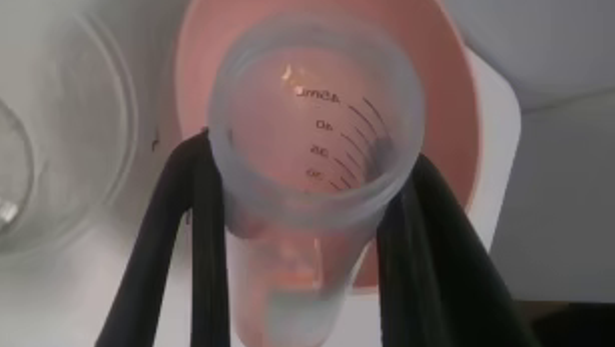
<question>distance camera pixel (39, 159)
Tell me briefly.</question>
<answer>About 25.5 cm.</answer>
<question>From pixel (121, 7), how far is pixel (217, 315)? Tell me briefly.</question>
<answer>I'd say 23.1 cm.</answer>
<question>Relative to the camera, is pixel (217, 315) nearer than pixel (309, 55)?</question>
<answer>yes</answer>
